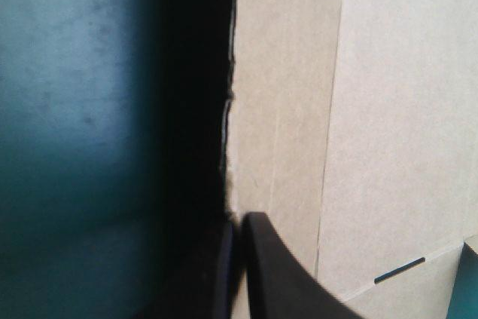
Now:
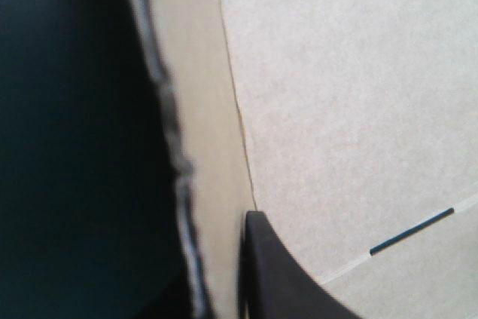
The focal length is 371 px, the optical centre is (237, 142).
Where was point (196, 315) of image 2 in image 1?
on the gripper
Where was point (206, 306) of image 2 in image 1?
on the gripper
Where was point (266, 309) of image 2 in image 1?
on the gripper
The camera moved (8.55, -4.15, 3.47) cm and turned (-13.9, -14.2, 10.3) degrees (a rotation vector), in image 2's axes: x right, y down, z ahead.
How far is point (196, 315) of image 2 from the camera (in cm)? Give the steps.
In image 1: it moves with the camera, so can't triangulate
Depth by eye ≈ 6.6 cm
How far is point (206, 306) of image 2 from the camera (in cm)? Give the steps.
In image 1: it moves with the camera, so can't triangulate
Depth by eye ≈ 6.9 cm
